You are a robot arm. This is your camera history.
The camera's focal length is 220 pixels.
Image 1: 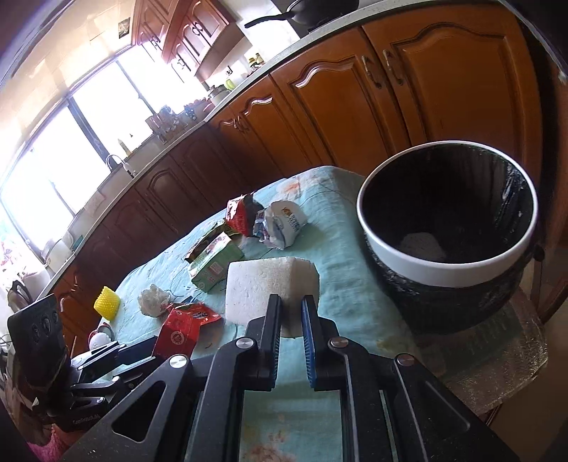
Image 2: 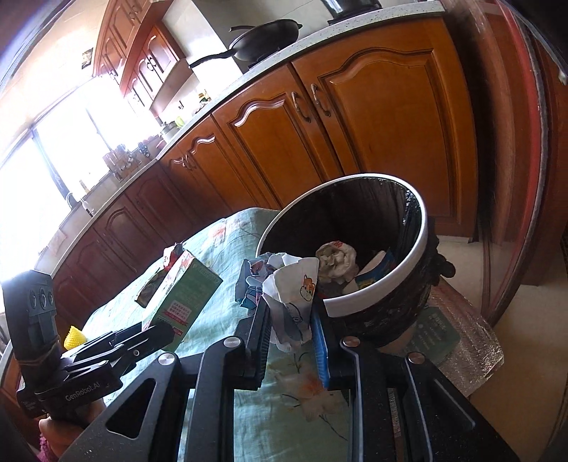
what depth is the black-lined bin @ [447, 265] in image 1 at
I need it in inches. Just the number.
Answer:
4.8
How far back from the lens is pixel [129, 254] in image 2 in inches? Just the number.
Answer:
51.9
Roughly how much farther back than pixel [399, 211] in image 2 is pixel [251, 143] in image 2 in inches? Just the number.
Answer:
22.1
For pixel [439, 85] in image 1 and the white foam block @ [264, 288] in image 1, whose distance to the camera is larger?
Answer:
pixel [439, 85] in image 1
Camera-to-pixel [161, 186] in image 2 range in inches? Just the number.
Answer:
56.9
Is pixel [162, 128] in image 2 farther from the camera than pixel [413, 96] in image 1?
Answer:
Yes
